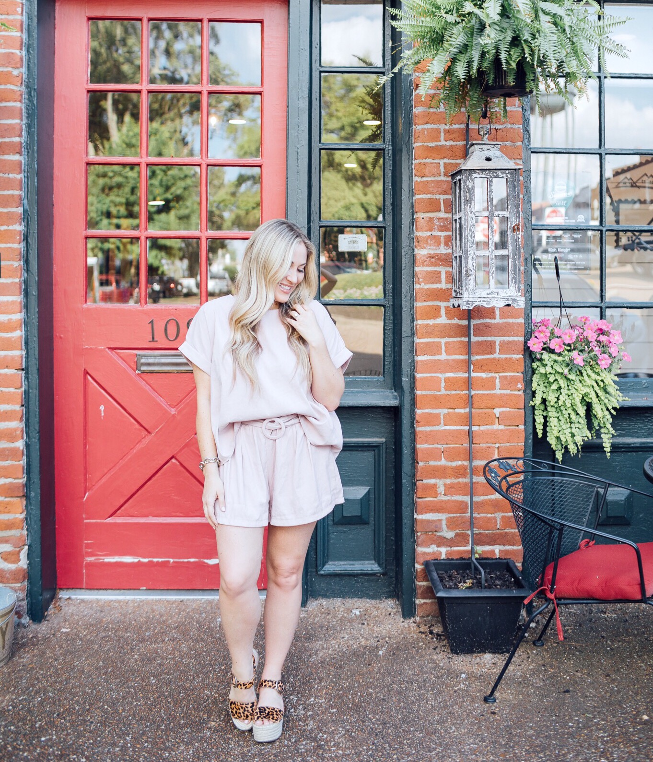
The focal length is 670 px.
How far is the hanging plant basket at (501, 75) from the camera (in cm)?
290.4
